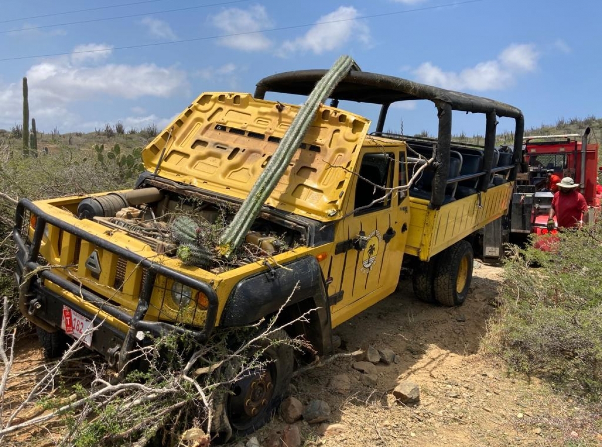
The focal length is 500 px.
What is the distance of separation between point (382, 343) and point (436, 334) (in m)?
0.82

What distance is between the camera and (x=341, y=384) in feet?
14.3

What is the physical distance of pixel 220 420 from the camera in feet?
10.3

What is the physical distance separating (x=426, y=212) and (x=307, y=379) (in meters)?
2.18

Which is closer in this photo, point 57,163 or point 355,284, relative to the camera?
point 355,284

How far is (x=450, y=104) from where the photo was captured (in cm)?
527

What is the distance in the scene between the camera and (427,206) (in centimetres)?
536

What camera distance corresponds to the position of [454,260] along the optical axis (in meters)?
6.39

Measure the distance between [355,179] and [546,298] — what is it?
3079 millimetres

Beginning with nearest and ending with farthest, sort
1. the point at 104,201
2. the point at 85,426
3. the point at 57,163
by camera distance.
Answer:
1. the point at 85,426
2. the point at 104,201
3. the point at 57,163

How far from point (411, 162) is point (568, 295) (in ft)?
7.45

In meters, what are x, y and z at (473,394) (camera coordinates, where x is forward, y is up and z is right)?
(4.57, -1.55, 1.57)

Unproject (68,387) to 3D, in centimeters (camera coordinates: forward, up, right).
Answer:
(391, -128, -180)

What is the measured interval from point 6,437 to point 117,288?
1072 millimetres

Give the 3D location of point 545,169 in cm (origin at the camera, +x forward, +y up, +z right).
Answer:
(1145, 124, 556)

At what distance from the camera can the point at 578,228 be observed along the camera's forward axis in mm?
7543

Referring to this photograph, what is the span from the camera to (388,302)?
6781 millimetres

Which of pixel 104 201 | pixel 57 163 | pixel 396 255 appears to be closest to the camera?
pixel 104 201

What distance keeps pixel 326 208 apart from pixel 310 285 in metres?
0.73

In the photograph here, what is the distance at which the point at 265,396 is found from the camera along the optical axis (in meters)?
3.62

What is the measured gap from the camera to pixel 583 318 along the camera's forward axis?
15.9ft

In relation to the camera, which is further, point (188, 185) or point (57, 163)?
point (57, 163)
